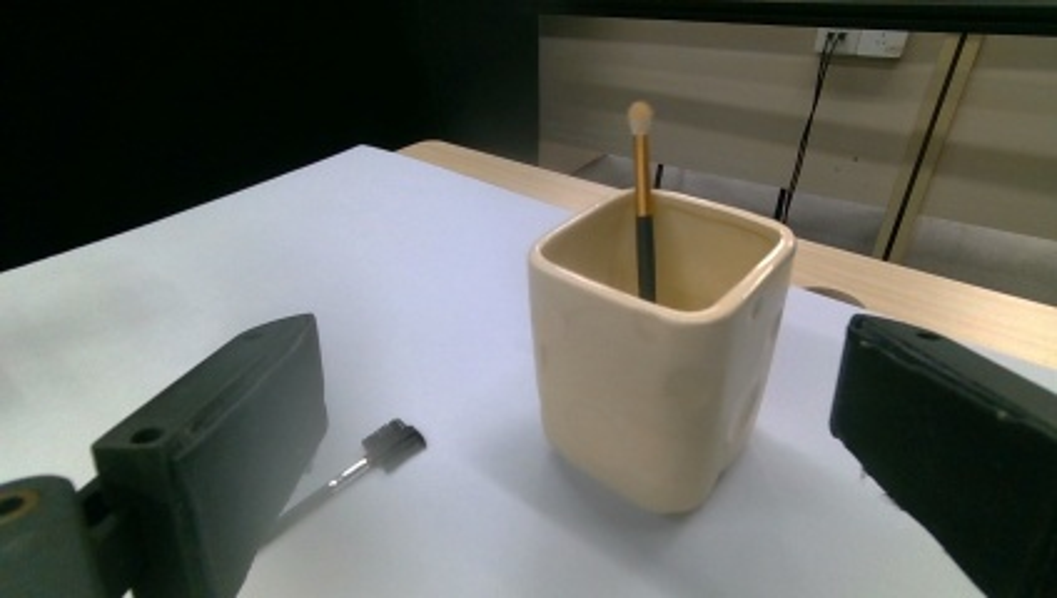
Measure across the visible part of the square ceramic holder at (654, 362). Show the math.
Real span ≈ 13.1 cm
Edge pixels: (564, 455), (734, 209)
Apparent span = sqrt((734 - 564)^2 + (455 - 209)^2) = 299 px
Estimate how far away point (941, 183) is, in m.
1.22
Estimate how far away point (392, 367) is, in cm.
32.6
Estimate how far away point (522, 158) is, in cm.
147.5
